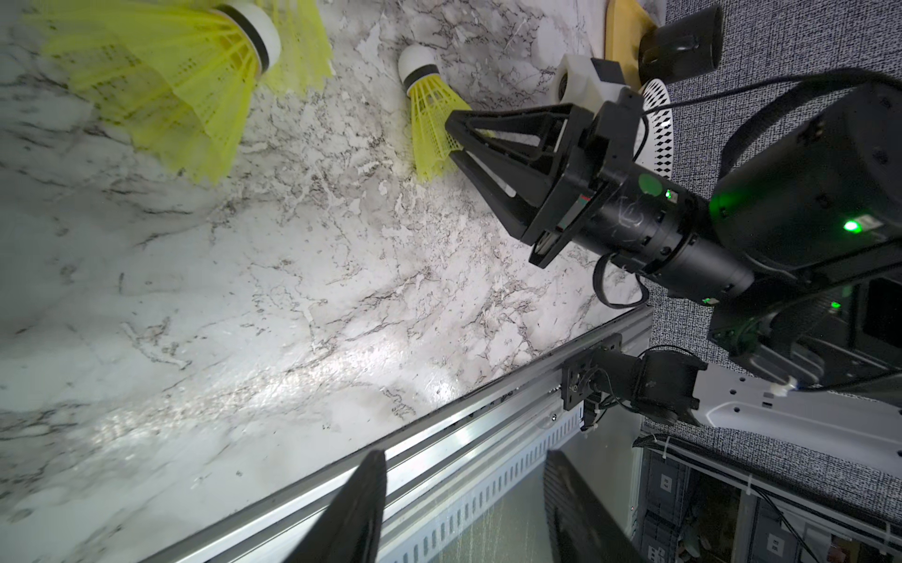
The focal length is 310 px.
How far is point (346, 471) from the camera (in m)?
0.227
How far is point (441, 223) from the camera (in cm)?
26.6
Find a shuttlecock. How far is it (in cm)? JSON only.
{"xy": [437, 100], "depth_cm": 21.4}
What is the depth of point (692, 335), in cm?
67.5
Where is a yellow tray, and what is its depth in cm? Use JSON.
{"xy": [627, 22], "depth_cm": 45.8}
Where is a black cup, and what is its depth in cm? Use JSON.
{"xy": [678, 49], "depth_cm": 46.7}
